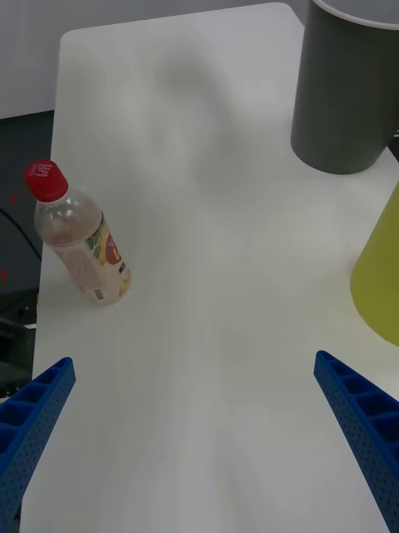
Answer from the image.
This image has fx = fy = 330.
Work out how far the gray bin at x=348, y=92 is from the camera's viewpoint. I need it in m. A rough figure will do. approximately 0.42 m
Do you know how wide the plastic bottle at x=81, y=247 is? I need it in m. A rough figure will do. approximately 0.07 m
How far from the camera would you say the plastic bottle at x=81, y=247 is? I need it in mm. approximately 333 mm
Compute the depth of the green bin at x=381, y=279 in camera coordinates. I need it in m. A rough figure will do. approximately 0.36 m
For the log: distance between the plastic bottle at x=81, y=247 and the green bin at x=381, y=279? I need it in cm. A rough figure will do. approximately 32 cm
